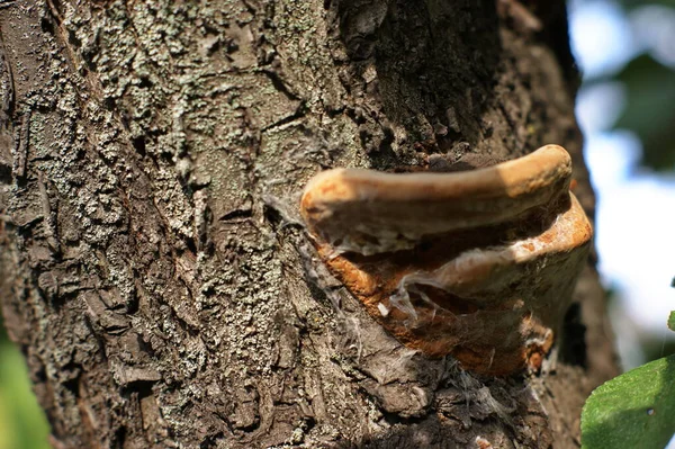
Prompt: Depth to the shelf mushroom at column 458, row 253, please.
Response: 0.242 m

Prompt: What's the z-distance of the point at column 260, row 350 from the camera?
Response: 0.259 m

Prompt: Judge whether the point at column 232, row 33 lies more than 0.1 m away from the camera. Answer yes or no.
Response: Yes

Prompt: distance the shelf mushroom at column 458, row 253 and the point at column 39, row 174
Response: 0.127 m

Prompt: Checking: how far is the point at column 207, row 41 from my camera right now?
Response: 0.247 m

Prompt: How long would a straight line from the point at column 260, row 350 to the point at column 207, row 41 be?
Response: 0.087 m

